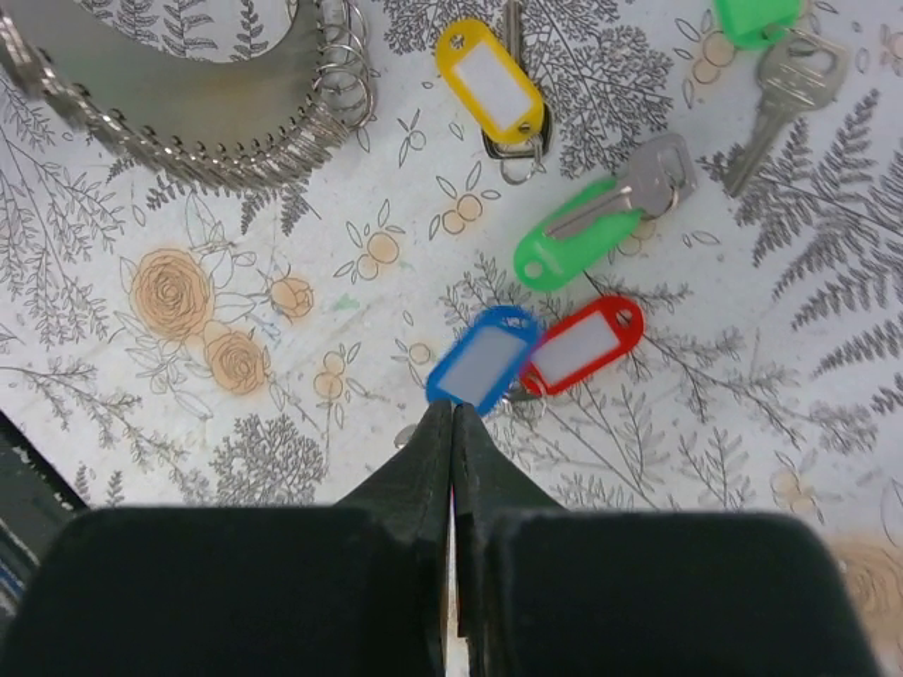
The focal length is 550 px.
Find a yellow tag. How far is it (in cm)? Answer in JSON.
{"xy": [477, 69], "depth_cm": 18.9}
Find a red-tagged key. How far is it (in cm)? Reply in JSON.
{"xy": [603, 330], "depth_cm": 19.5}
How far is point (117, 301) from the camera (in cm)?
24.1
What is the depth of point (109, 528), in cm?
3.4
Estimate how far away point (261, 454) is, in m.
0.238
